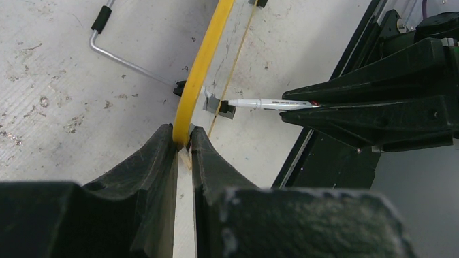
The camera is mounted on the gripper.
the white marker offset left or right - 7.0 centimeters right
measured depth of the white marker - 26.7 centimeters
